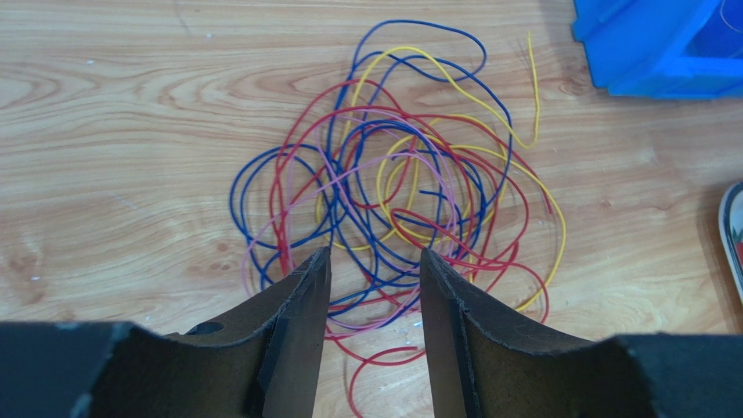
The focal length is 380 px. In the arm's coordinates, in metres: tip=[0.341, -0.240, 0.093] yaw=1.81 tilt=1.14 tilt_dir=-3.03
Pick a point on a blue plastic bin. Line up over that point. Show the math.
Blue plastic bin: pixel (664, 48)
Spot straight below the gripper: (339, 275)
Error right in the picture ≈ 0.193 m
Error up in the picture ≈ 0.145 m
Picture right, in the arm's axes = (cos(yaw), sin(yaw)) = (cos(1.81), sin(1.81)) = (-0.237, 0.972)
Picture up, in the arm's axes = (-sin(yaw), cos(yaw)) = (-0.972, -0.237)
Move = error right * picture right + error up * picture up = 0.193 * (-0.237, 0.972) + 0.145 * (-0.972, -0.237) = (-0.187, 0.153) m
Target = tip + move = (0.341, -0.240) + (-0.187, 0.153) = (0.154, -0.087) m
Distance to move = sqrt((-0.187)^2 + 0.153^2) = 0.242 m
Lined up already (within 0.02 m)? 0.242 >= 0.02, so no
